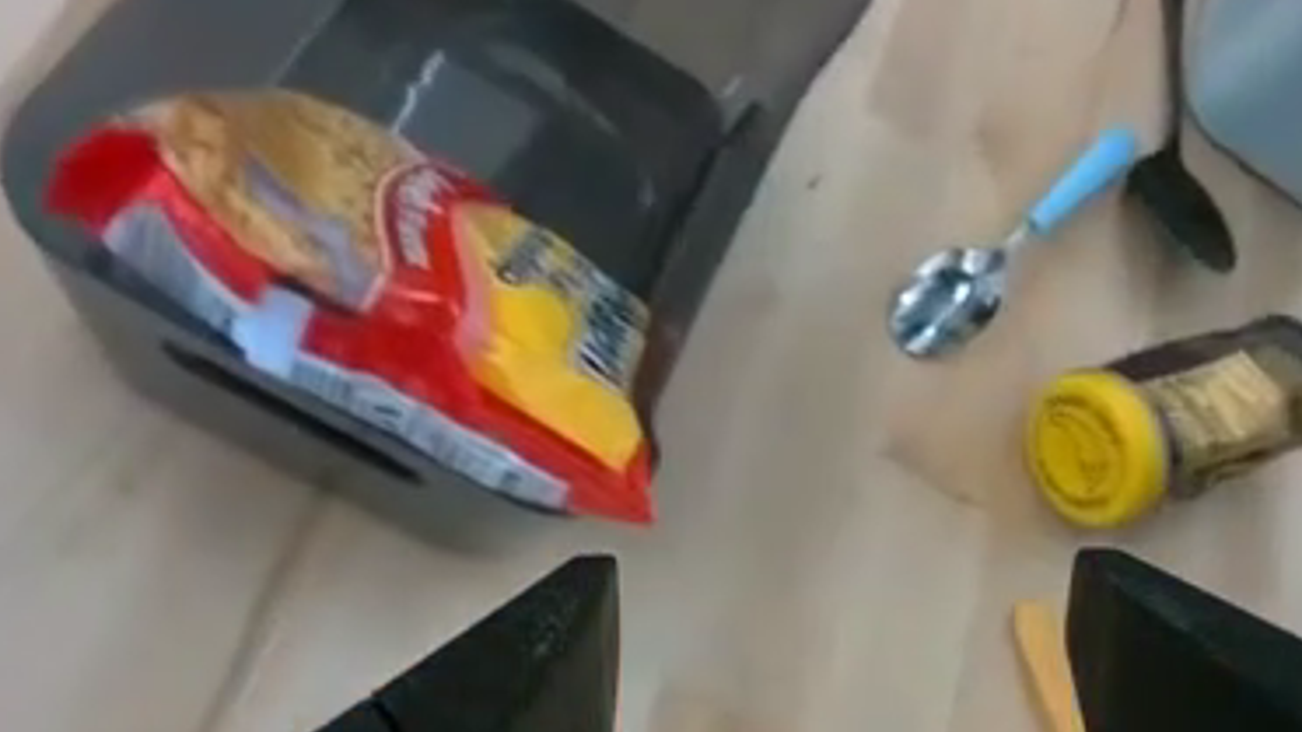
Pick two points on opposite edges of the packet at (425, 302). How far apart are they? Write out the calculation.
Physical span ≈ 10.1 cm
Edges: (95, 131), (636, 411)
Span in the image = √((636 - 95)² + (411 - 131)²) = 609 px
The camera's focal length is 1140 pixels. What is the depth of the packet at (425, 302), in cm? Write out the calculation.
Distance = focal length · physical span / span in the image = 1140 · 10.1 / 609 = 18.9 cm
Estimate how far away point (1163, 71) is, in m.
0.484
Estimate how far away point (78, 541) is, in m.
0.261
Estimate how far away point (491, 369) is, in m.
0.201
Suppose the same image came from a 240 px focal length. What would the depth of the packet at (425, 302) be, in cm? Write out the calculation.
Distance = focal length · physical span / span in the image = 240 · 10.1 / 609 = 4.0 cm
